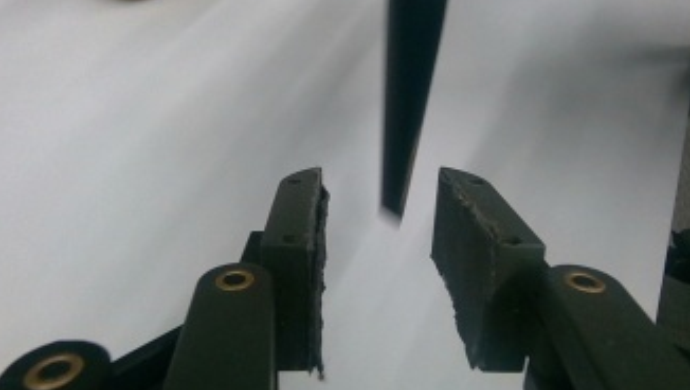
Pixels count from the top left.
> How far do you reckon the spot at (411,60) is from the surface at (437,348) in centimeters? Leave out the unit.
12.3
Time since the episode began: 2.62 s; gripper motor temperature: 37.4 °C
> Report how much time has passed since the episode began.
2.62 s have passed since the episode began.
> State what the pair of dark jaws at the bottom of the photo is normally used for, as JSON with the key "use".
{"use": "gripping and holding objects"}
> Does the surface at (117,191) fall at a range of less than 37 centimetres from the camera?
yep
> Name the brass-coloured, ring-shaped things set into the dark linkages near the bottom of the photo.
They look like metal bushings or rivets at the joints of the gripper.
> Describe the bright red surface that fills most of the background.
The surface filling most of the background is not bright red; it is white or pale grey.
> Between the surface at (369,37) and the surface at (136,219), which is nearer the lens?
surface at (136,219)
> Need the closer of the surface at (602,242) and the spot at (411,60) to the camera.
spot at (411,60)
